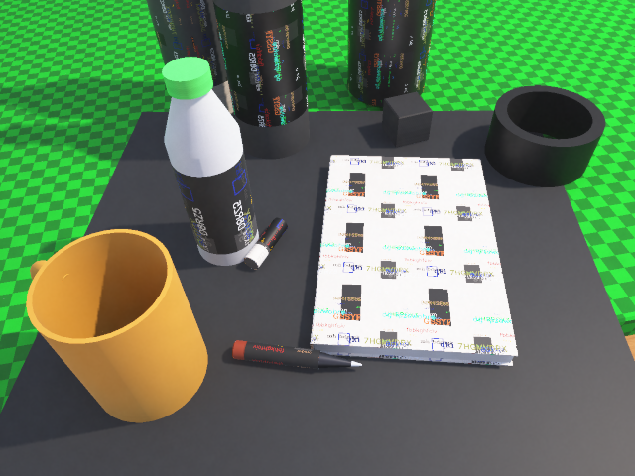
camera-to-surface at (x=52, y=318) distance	12 in
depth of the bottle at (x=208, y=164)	14 in
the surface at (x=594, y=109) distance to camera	19 in
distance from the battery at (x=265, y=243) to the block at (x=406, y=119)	8 in
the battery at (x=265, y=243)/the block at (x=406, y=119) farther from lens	the block
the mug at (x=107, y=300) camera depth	14 in
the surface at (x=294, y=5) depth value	17 in
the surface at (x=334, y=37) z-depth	27 in
